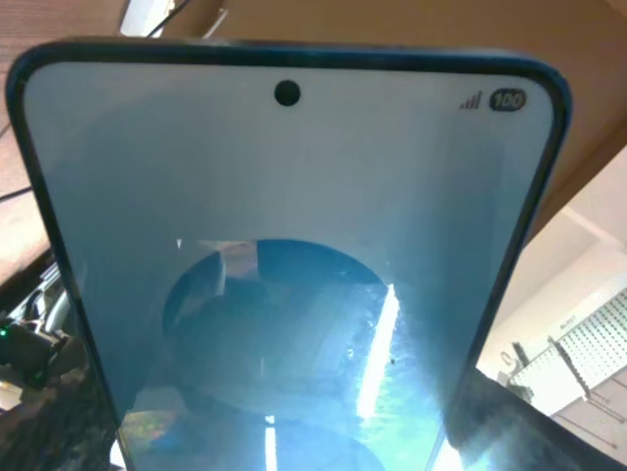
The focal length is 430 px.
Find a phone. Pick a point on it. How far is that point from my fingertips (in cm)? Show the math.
Where the fingertips would meet: at (286, 386), depth ≈ 9.5 cm
Phone: at (288, 189), depth ≈ 6.6 cm
Forward = object depth − fingertip depth = 6.6 − 9.5 = -2.9 cm
Right of the fingertips ≈ 0.1 cm
Down from the fingertips ≈ -4.1 cm
Distance = √(forward² + right² + down²) = √((-2.9)² + 0.1² + (-4.1)²) = 5.0 cm
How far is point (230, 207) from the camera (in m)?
0.068
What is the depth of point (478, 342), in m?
0.081
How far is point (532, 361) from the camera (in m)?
2.125
